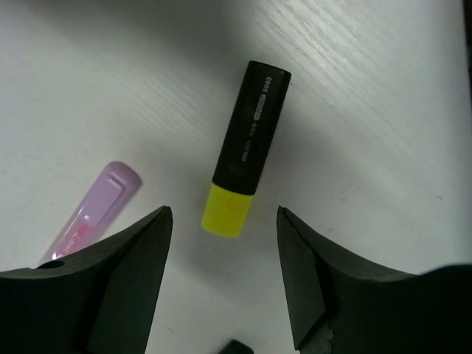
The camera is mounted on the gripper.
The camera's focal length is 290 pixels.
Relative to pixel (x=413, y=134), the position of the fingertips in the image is lower.
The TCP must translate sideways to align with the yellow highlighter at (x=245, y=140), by 1.2 centimeters to the right.
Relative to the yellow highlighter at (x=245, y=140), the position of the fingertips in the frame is lower.
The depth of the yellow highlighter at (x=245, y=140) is 16.3 centimeters.
